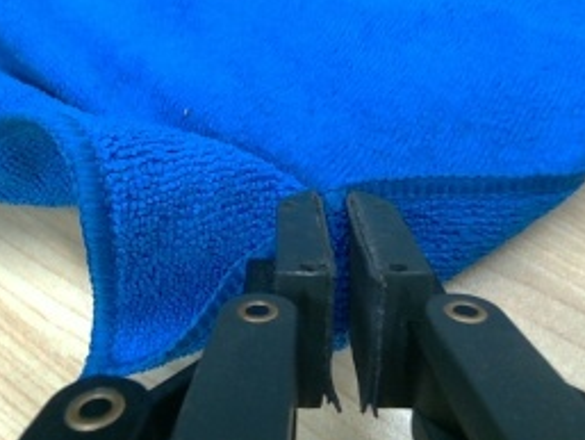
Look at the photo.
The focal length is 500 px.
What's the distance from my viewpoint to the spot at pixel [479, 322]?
6.7cm.
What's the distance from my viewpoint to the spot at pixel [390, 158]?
13.0cm.
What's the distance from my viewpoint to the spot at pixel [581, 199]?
13.4cm.
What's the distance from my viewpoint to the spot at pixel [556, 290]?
12.8cm.
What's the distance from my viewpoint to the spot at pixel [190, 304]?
10.9cm.
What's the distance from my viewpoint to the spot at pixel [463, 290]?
11.5cm.
